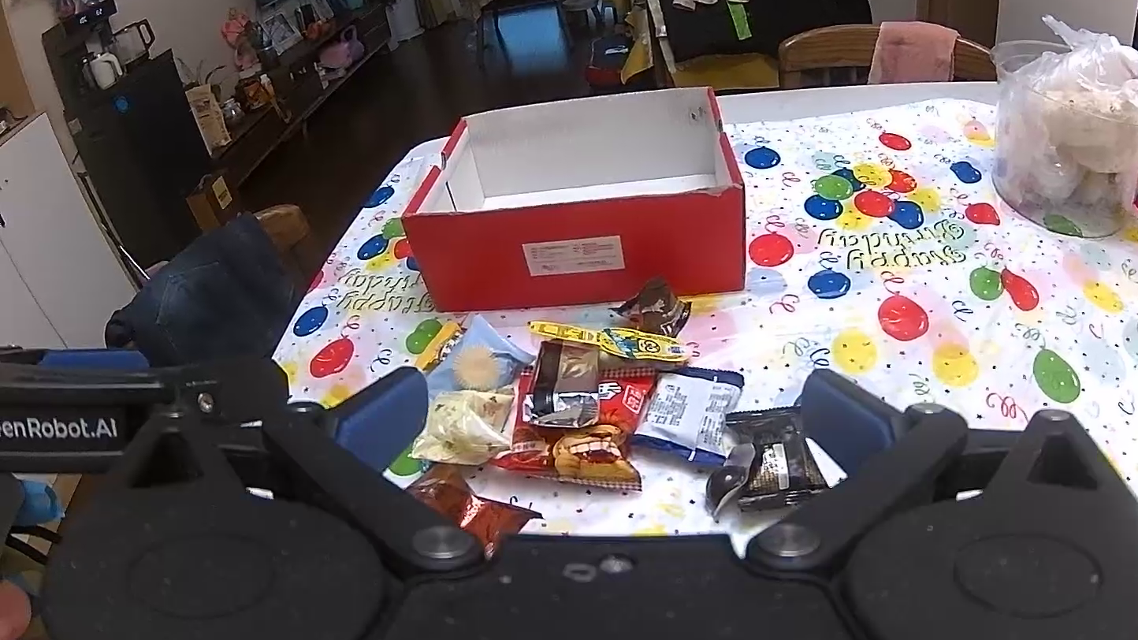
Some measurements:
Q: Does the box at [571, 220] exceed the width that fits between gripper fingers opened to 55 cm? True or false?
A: False.
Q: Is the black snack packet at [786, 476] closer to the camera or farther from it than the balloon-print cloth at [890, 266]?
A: Closer.
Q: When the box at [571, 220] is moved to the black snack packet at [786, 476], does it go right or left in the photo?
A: Right.
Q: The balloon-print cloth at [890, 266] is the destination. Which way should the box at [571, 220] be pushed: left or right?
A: Right.
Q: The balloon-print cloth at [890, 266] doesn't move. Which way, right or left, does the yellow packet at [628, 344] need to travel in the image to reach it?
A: Right.
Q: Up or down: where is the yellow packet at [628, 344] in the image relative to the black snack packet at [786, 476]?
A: Up.
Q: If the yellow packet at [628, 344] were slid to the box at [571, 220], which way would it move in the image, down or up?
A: Up.
